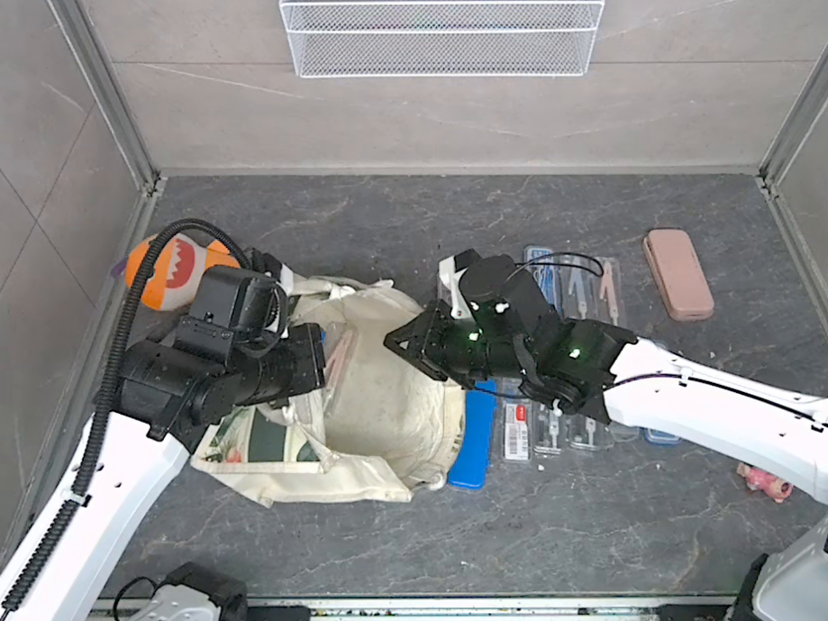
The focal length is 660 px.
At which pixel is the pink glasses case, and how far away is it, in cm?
(686, 291), 104.4 cm
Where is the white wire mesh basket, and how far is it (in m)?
(486, 6), 0.925 m
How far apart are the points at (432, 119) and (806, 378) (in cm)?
72.4
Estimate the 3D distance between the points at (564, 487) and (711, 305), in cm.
37.7
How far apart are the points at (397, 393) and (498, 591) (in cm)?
26.7
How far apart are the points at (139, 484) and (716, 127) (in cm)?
109.8
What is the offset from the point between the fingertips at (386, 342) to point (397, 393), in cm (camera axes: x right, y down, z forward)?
0.7, 9.1, 12.4
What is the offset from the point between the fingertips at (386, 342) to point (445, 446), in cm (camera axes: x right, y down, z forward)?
7.1, 14.1, 5.8
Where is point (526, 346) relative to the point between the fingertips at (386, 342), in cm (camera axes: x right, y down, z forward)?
13.9, -2.5, -17.1
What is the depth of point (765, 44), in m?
1.07
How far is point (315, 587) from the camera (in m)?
0.79
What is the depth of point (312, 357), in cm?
64.4
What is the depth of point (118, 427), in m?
0.47
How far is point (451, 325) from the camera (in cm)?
69.0
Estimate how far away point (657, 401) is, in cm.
52.8
